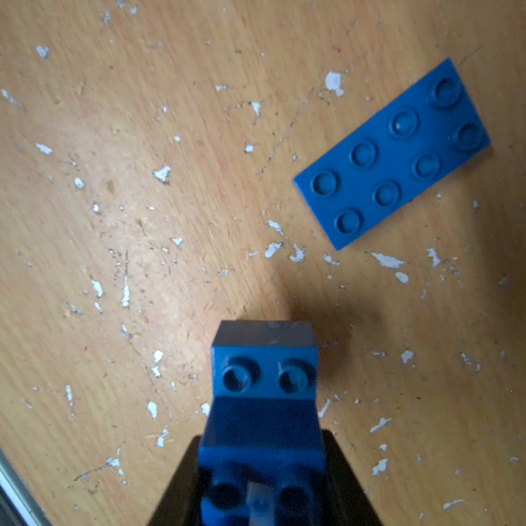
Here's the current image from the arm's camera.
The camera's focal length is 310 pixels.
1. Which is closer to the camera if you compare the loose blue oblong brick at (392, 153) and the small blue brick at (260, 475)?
the small blue brick
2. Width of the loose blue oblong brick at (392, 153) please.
about 2.9 centimeters
